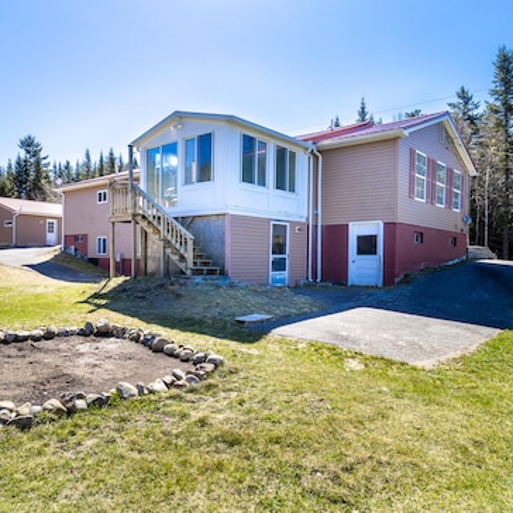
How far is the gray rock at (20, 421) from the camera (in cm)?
336.3
